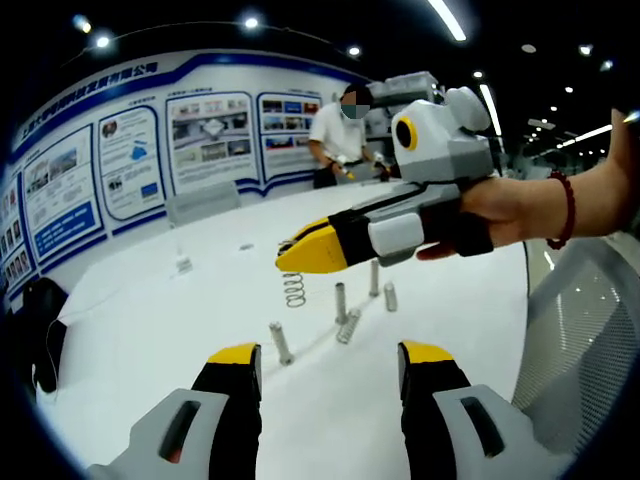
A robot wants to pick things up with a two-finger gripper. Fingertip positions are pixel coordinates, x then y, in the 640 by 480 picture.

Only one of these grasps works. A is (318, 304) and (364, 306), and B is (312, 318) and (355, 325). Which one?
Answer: A

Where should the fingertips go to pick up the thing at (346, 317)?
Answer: [[331, 319], [361, 298]]

